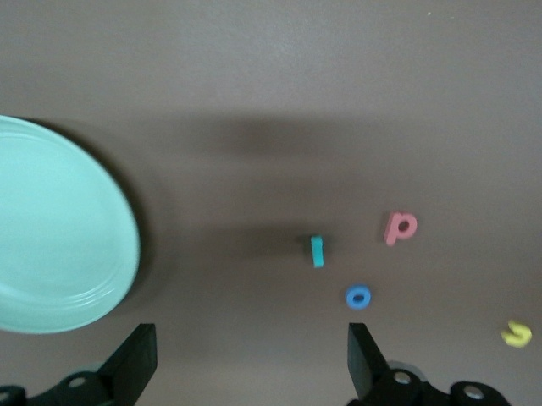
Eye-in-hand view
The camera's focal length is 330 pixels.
So how far away from us is pixel (373, 78) in this picture (cm)? Digits only. Answer: 26.1
How much distance separates the camera from pixel (523, 62) (cm)? Digits only. Answer: 25.9
Can you estimate how far pixel (246, 41) is from pixel (373, 78) (cm)? Digits only. Answer: 10.3
I'd like the distance from the camera to pixel (441, 185). (in cm) Digits only. Answer: 29.4
Which one's nearer, pixel (386, 277) or pixel (359, 128)? Answer: pixel (359, 128)
